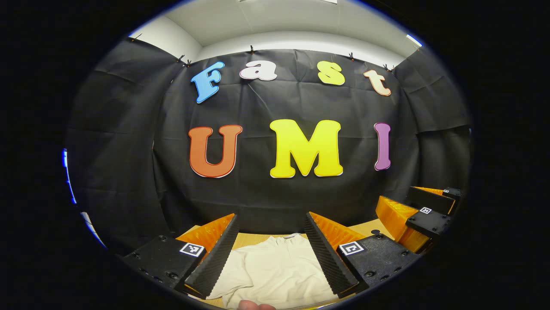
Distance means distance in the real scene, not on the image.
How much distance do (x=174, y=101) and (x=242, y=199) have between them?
792 mm

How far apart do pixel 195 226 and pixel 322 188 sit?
28.68 inches

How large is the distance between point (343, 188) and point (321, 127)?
1.162 feet

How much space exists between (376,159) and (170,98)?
4.238 ft

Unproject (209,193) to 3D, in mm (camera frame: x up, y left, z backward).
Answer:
(-203, 330, -622)

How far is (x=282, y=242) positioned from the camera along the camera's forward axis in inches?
19.35

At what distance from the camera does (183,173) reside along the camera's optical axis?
0.622 meters

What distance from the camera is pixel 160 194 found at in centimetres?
58.5

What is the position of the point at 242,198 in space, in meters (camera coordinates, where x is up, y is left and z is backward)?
(-0.219, 0.151, -0.619)

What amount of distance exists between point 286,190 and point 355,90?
0.782 m

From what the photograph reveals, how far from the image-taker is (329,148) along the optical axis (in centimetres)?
60.6

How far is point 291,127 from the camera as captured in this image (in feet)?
2.045

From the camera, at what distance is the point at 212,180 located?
62.7cm

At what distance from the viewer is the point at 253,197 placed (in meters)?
0.617

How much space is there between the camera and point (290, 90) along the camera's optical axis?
65.7 centimetres

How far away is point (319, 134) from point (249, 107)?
38.6 cm

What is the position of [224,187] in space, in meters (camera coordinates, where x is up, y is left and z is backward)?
(-0.161, 0.239, -0.625)

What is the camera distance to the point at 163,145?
60.2cm
